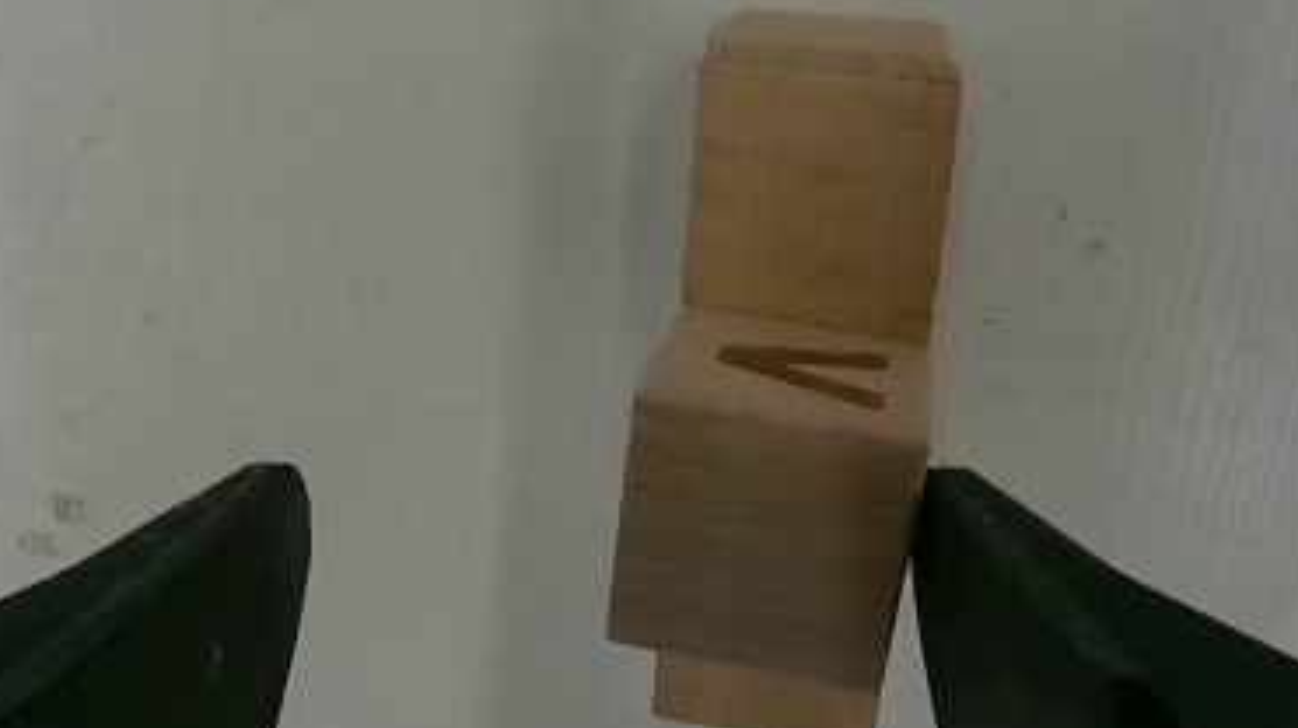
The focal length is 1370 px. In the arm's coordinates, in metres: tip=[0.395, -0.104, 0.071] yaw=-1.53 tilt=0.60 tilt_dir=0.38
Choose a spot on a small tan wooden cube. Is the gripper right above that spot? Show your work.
Small tan wooden cube: at (774, 463)
Going straight down, the gripper lands at: (597, 564)
Error right in the image ~ 0.019 m
Error up in the image ~ 0.013 m
Image right, in the arm's axes = (cos(yaw), sin(yaw)) = (cos(-1.53), sin(-1.53)) = (0.041, -0.999)
Image up, in the arm's axes = (-sin(yaw), cos(yaw)) = (0.999, 0.041)
Move = error right * image right + error up * image up = 0.019 * (0.041, -0.999) + 0.013 * (0.999, 0.041) = (0.014, -0.018) m
Goal = tip + move = (0.395, -0.104) + (0.014, -0.018) = (0.409, -0.122) m
Distance to move = sqrt(0.014**2 + (-0.018)**2) = 0.023 m
Lined up (within 0.02 m)? 0.023 >= 0.02, so no
